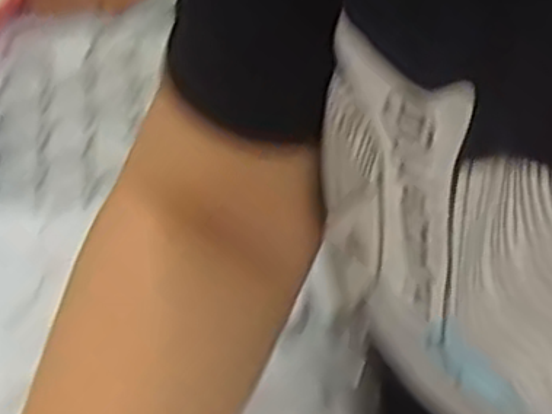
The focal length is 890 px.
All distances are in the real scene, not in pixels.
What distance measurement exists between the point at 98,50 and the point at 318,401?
2.231 ft

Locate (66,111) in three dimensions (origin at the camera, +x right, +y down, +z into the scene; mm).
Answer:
(-226, -101, 950)

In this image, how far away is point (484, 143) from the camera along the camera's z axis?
0.257m

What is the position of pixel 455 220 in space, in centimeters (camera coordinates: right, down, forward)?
(5.2, 0.5, 27.1)

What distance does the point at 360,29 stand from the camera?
271 mm

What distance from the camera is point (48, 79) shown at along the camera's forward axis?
0.978m

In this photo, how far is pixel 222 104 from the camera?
0.328 metres

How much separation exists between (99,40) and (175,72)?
716 millimetres

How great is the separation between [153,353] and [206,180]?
2.65 inches

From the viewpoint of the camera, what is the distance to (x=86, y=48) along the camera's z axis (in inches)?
39.80

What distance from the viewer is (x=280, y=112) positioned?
1.058 ft

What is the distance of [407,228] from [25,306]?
0.252 m

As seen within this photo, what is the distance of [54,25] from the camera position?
102.5cm

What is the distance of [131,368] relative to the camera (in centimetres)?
31.7

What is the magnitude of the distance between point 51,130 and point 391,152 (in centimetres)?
70.7

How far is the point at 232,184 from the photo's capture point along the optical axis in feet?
1.085

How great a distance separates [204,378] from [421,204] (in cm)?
10.8

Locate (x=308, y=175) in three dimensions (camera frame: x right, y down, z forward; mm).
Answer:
(11, -11, 333)
